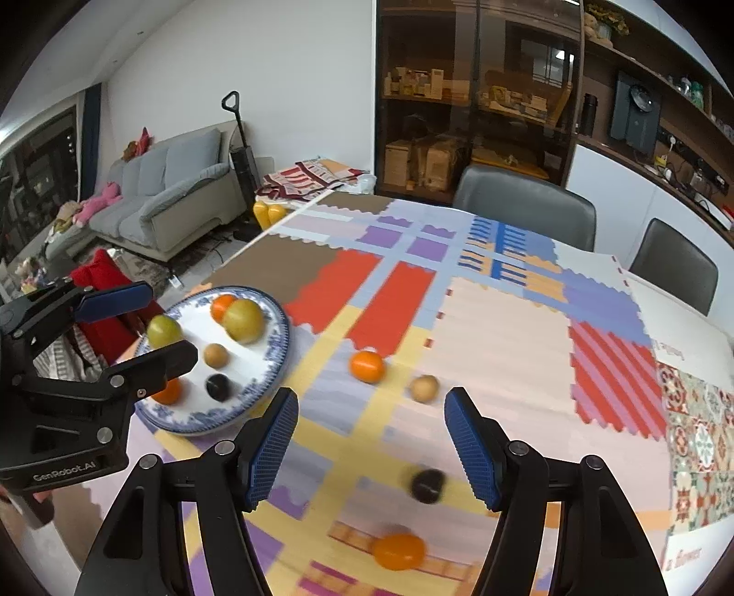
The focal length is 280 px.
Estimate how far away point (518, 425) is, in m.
0.237
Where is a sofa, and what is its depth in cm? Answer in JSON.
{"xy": [169, 206], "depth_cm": 131.4}
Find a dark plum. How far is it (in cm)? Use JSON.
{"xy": [218, 388], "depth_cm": 24.1}
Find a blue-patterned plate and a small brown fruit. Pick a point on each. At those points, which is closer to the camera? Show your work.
Blue-patterned plate: pixel (275, 361), depth ≈ 27.8 cm
Small brown fruit: pixel (424, 389), depth ≈ 24.8 cm
Comparison: 24.8 < 27.8
Answer: small brown fruit
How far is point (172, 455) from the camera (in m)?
0.203
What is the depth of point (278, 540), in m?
0.164
